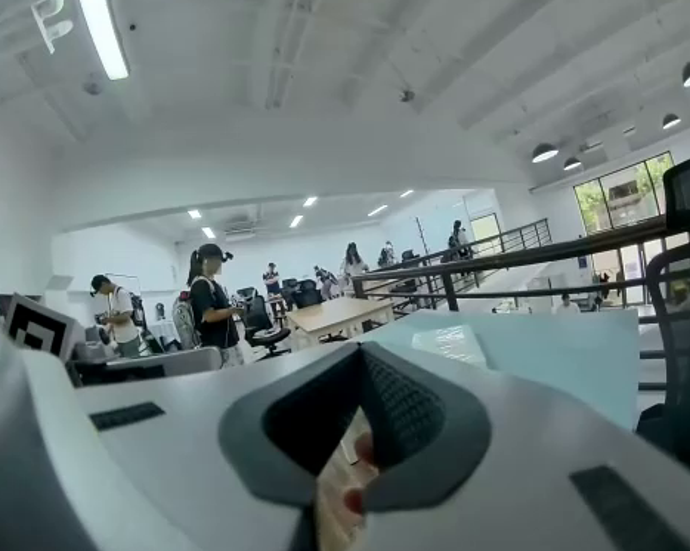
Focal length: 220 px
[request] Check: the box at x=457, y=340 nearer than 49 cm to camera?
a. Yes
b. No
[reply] b. No
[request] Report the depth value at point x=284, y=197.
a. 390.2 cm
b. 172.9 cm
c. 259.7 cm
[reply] c. 259.7 cm
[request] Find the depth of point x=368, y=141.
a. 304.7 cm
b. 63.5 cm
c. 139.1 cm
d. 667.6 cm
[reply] a. 304.7 cm
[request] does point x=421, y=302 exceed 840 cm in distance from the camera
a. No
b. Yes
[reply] a. No
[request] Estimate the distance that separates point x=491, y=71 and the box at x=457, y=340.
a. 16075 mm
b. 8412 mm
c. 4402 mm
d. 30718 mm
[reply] c. 4402 mm
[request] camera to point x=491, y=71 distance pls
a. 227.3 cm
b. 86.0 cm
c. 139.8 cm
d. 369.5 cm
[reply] a. 227.3 cm
